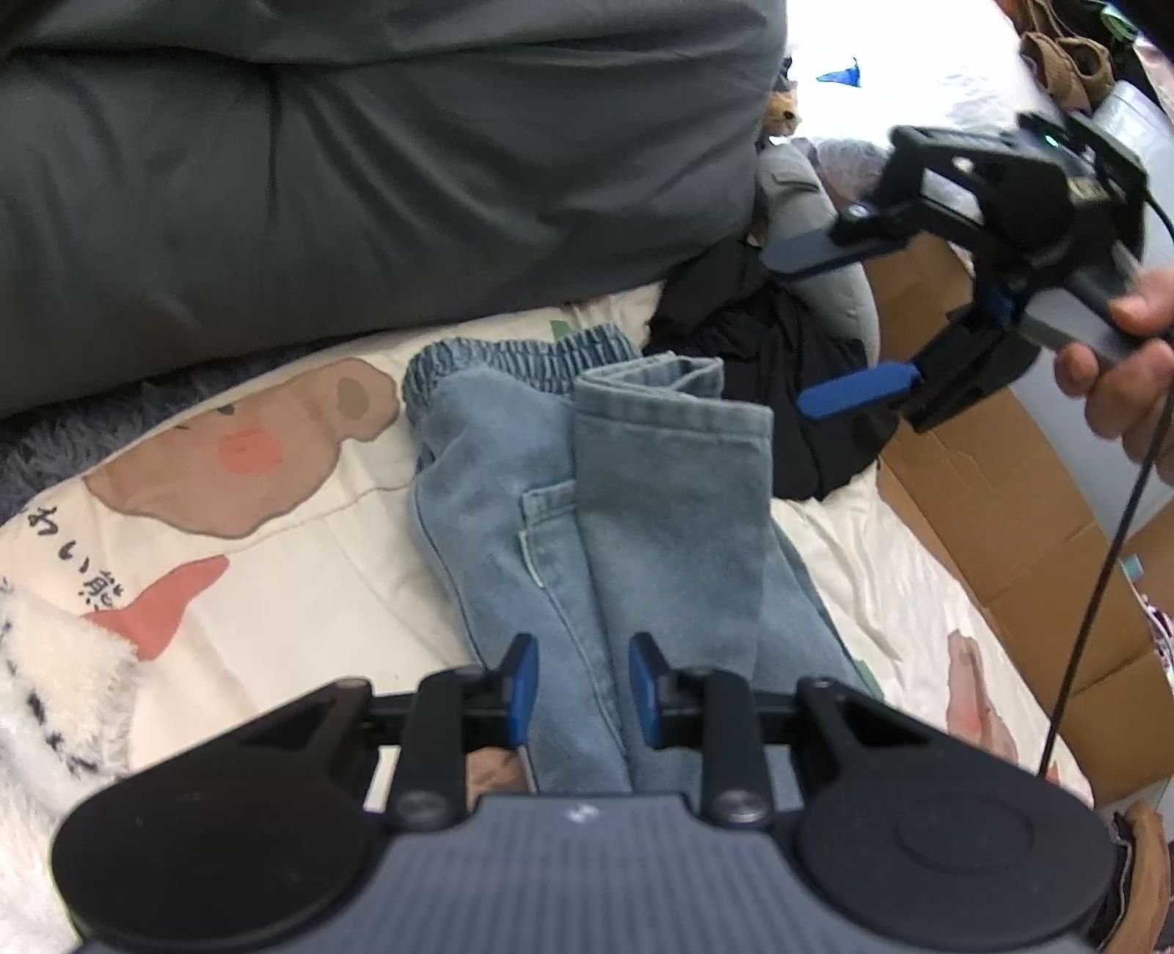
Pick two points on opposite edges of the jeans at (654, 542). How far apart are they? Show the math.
Real size: about 15.4 cm
Edges: (458, 607), (769, 504)
Size in pixels = sqrt((769 - 458)^2 + (607 - 504)^2) = 328 px
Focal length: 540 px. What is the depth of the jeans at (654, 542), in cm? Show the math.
Depth = focal length * real size / size in pixels = 540 * 15.4 / 328 = 25.4 cm
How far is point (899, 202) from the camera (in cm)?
11.1
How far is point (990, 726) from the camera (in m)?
0.408
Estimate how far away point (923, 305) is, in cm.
61.7
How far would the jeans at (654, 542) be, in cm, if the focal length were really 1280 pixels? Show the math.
Depth = focal length * real size / size in pixels = 1280 * 15.4 / 328 = 60.1 cm
